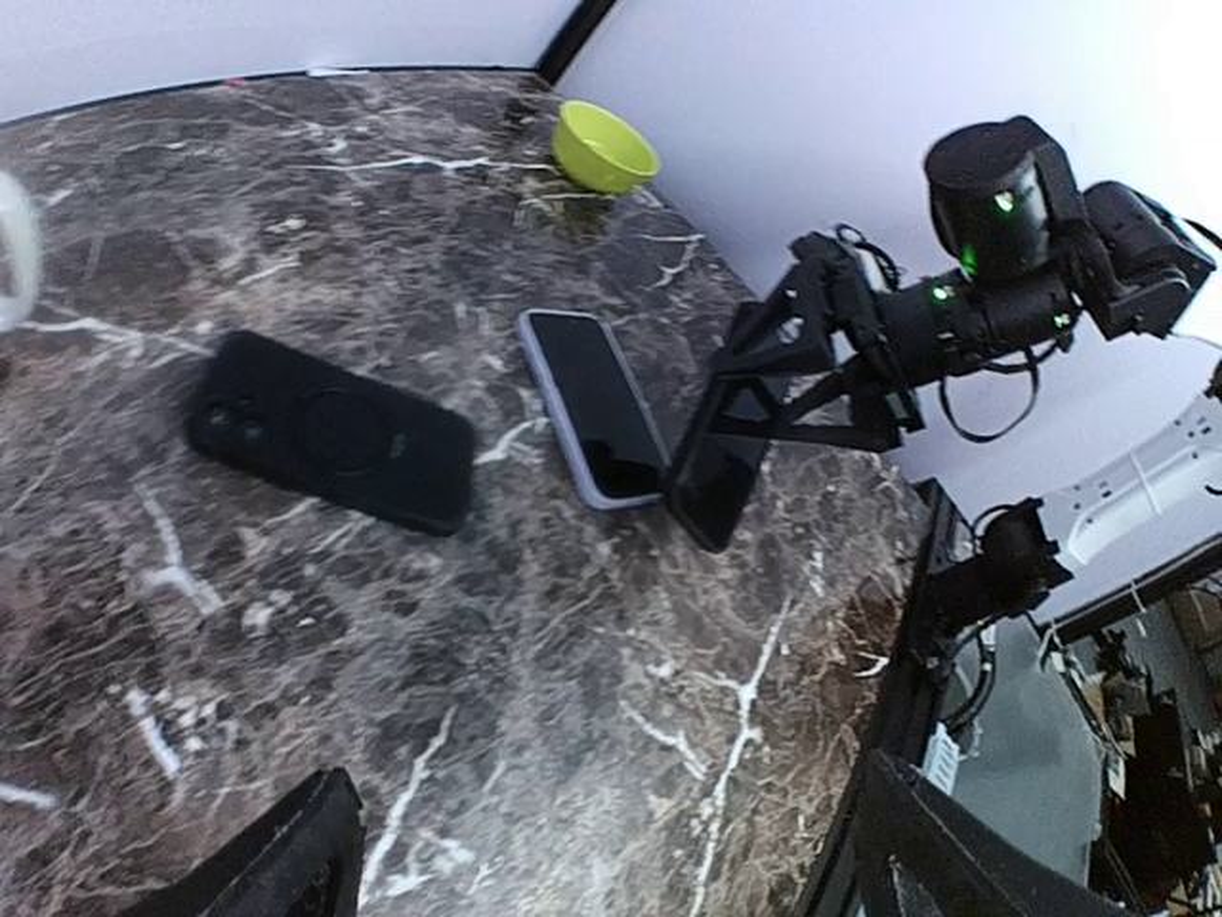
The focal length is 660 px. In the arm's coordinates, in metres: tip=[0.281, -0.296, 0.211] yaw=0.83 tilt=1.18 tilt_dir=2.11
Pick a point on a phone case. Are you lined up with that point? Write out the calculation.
Phone case: pixel (281, 415)
Where the gripper would land if it went straight down: (332, 846)
Offset right in the image ≈ -0.068 m
Offset up in the image ≈ 0.187 m
Image right, in the arm's axes = (cos(yaw), sin(yaw)) = (cos(0.83), sin(0.83)) = (0.675, 0.738)
Image up, in the arm's axes = (-sin(yaw), cos(yaw)) = (-0.738, 0.675)
Move = offset right × image right + offset up × image up = -0.068 × (0.675, 0.738) + 0.187 × (-0.738, 0.675) = (-0.184, 0.076) m
New position = tip + move = (0.281, -0.296) + (-0.184, 0.076) = (0.097, -0.220) m
Length of the move = √((-0.184)² + 0.076²) = 0.199 m
Lined up (within 0.02 m)? 0.199 ≥ 0.02, so no
